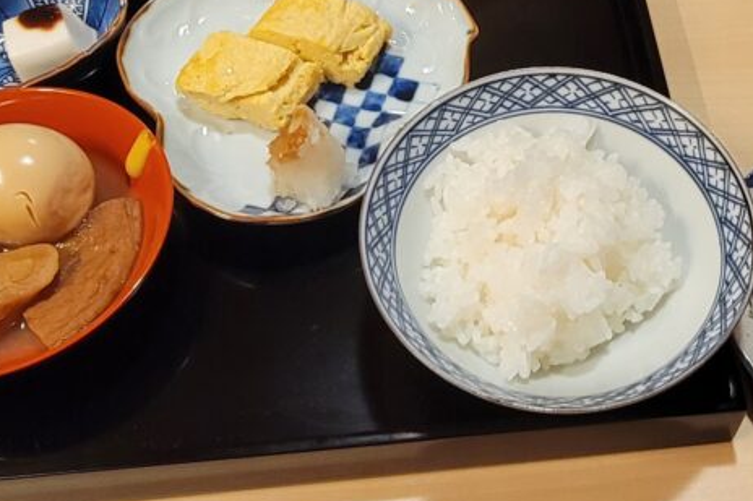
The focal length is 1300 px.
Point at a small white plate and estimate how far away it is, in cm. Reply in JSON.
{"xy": [343, 111], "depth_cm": 44.9}
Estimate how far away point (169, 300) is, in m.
0.398
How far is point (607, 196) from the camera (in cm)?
37.9
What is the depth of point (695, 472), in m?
0.373
